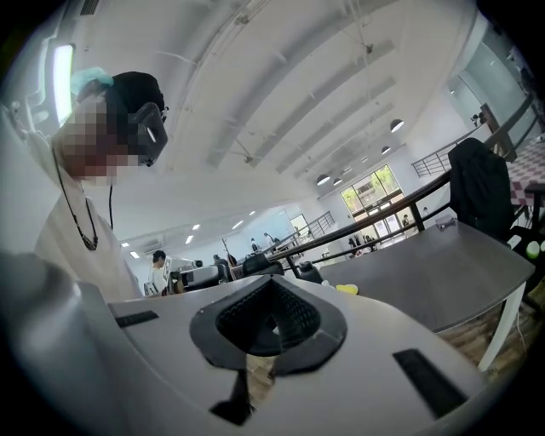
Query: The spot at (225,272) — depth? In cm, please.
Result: 23.3 cm
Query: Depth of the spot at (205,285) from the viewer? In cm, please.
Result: 21.8 cm
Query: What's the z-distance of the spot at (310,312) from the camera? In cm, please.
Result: 6.9 cm
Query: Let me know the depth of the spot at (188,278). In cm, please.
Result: 22.0 cm
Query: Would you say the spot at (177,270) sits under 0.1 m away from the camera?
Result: no
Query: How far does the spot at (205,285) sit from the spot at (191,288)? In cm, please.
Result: 3.7 cm
